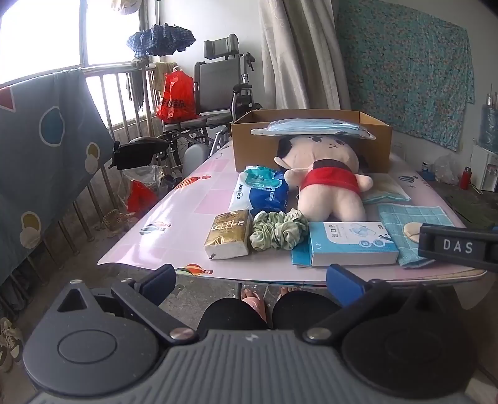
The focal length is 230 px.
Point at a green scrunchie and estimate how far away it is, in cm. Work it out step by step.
Location: (278, 231)
Edge pixels: (252, 230), (308, 229)
Size in the image = sqrt((308 - 252)^2 + (230 - 229)^2) = 56 px
Physical size ≈ 7.4 cm
Depth = focal length * physical size / size in the image = 230 * 7.4 / 56 = 30.4 cm
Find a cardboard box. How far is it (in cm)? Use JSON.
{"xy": [254, 149], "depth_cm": 52.3}
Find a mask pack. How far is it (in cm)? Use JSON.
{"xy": [312, 128], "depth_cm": 38.7}
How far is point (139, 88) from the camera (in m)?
1.528
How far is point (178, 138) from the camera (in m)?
1.464
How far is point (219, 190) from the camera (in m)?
0.482
